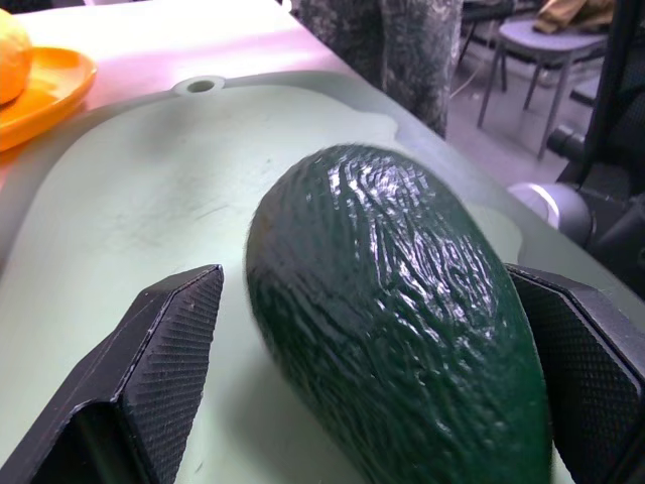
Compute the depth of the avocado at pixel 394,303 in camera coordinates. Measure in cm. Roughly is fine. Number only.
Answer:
7
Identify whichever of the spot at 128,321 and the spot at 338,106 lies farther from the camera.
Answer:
spot at 338,106
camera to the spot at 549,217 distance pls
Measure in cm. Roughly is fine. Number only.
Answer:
31
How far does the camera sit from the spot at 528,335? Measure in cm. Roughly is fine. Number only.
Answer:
7
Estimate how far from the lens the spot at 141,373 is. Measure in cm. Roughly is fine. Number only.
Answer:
6
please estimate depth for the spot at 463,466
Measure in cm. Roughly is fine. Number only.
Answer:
6
